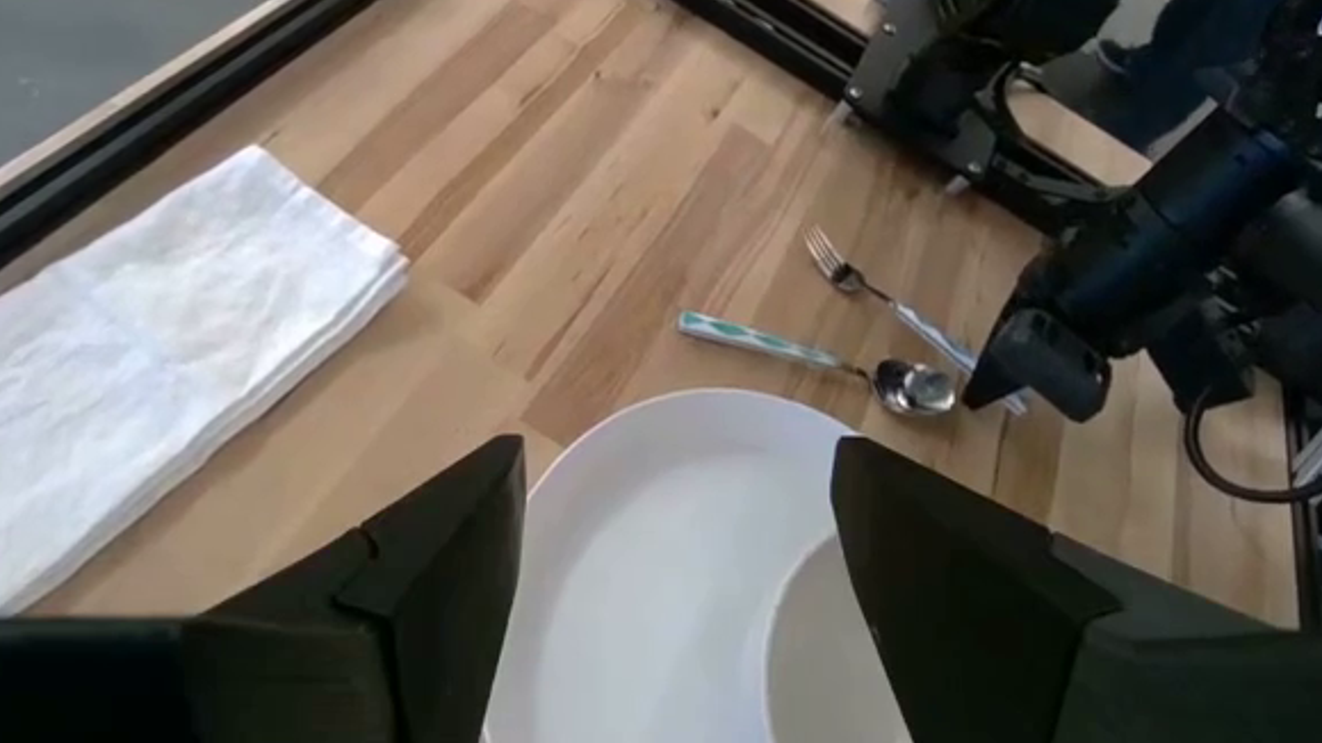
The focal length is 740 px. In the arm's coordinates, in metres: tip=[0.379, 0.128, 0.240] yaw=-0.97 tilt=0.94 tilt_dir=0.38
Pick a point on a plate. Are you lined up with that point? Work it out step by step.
Plate: at (680, 518)
Going straight down, the gripper lands at: (486, 688)
Error right in the image ≈ 0.092 m
Error up in the image ≈ 0.085 m
Image right, in the arm's axes = (cos(yaw), sin(yaw)) = (cos(-0.97), sin(-0.97)) = (0.565, -0.825)
Image up, in the arm's axes = (-sin(yaw), cos(yaw)) = (0.825, 0.565)
Move = error right · image right + error up · image up = 0.092 · (0.565, -0.825) + 0.085 · (0.825, 0.565) = (0.122, -0.028) m
Goal = tip + move = (0.379, 0.128) + (0.122, -0.028) = (0.501, 0.100) m
Length of the move = √(0.122² + (-0.028)²) = 0.125 m
Lined up (within 0.02 m)? 0.125 ≥ 0.02, so no
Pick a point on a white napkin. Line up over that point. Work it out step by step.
White napkin: at (78, 395)
Going straight down, the gripper lands at: (486, 688)
Error right in the image ≈ -0.188 m
Error up in the image ≈ 0.108 m
Image right, in the arm's axes = (cos(yaw), sin(yaw)) = (cos(-0.97), sin(-0.97)) = (0.565, -0.825)
Image up, in the arm's axes = (-sin(yaw), cos(yaw)) = (0.825, 0.565)
Move = error right · image right + error up · image up = -0.188 · (0.565, -0.825) + 0.108 · (0.825, 0.565) = (-0.017, 0.216) m
Goal = tip + move = (0.379, 0.128) + (-0.017, 0.216) = (0.362, 0.344) m
Length of the move = √((-0.017)² + 0.216²) = 0.217 m
Lined up before moving (within 0.02 m)? 0.217 ≥ 0.02, so no
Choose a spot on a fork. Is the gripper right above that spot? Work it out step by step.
Fork: at (842, 274)
Going straight down, the gripper lands at: (486, 688)
Error right in the image ≈ 0.214 m
Error up in the image ≈ 0.265 m
Image right, in the arm's axes = (cos(yaw), sin(yaw)) = (cos(-0.97), sin(-0.97)) = (0.565, -0.825)
Image up, in the arm's axes = (-sin(yaw), cos(yaw)) = (0.825, 0.565)
Move = error right · image right + error up · image up = 0.214 · (0.565, -0.825) + 0.265 · (0.825, 0.565) = (0.340, -0.027) m
Goal = tip + move = (0.379, 0.128) + (0.340, -0.027) = (0.719, 0.101) m
Length of the move = √(0.340² + (-0.027)²) = 0.341 m
Lined up (within 0.02 m)? 0.341 ≥ 0.02, so no
